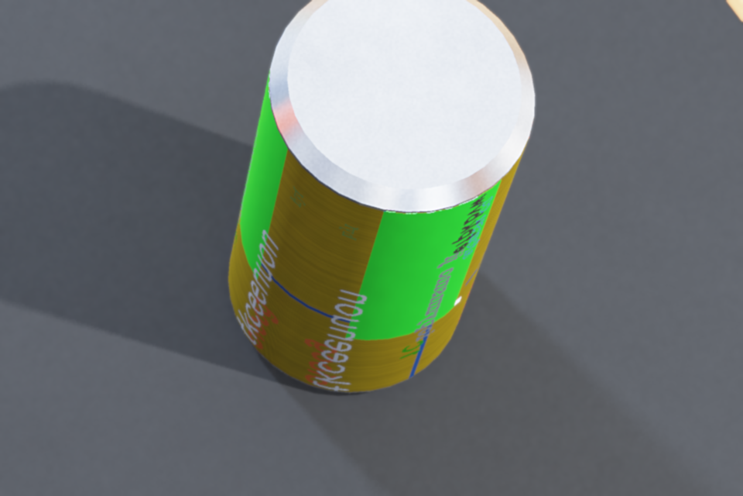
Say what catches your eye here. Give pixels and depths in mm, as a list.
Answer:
- can (375, 185): 748 mm

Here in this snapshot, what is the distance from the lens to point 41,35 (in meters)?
0.892

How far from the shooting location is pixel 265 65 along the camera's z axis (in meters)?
0.897

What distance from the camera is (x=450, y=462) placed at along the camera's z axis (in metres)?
0.852

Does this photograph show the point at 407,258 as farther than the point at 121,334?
No

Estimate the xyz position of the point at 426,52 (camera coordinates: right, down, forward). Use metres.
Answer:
(0.014, -0.048, 0.765)

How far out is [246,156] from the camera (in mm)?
884

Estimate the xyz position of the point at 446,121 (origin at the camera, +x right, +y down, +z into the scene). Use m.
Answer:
(0.018, -0.031, 0.758)

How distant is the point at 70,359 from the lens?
2.789ft

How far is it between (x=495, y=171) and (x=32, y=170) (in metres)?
0.172

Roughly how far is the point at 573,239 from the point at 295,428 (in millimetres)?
101

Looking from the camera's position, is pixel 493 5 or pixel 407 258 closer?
pixel 407 258

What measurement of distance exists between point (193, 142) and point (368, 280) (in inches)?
4.56

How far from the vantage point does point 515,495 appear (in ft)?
2.789

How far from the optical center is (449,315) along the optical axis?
83.0cm

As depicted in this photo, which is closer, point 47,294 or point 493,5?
point 47,294

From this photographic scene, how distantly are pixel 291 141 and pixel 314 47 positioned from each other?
0.025 meters

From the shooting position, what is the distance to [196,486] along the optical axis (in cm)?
83.9
